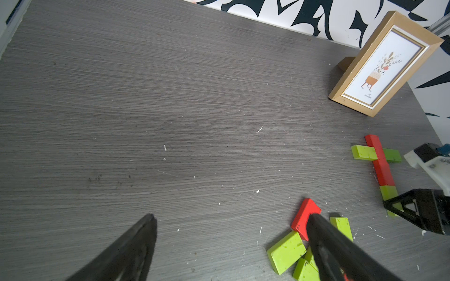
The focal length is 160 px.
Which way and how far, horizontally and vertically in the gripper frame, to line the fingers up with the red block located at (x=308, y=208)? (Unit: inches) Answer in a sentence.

Go 5.6in to the right and 5.9in down.

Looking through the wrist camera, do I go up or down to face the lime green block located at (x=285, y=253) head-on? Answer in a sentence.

It's down.

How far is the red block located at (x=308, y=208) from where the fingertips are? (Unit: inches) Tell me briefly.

roughly 9.7in

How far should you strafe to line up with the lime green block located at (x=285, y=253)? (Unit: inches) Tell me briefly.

Just about 3.4in to the right.

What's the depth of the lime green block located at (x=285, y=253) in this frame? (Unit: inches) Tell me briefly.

Roughly 9.6in.

